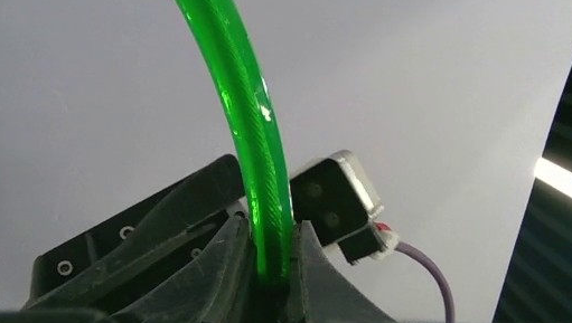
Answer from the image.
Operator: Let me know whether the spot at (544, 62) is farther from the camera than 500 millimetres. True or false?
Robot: true
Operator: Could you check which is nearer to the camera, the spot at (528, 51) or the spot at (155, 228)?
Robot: the spot at (155, 228)
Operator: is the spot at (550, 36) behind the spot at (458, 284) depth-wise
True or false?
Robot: false
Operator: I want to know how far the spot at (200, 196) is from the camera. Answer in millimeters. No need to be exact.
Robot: 219 millimetres
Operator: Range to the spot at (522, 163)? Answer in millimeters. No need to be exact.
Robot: 856 millimetres
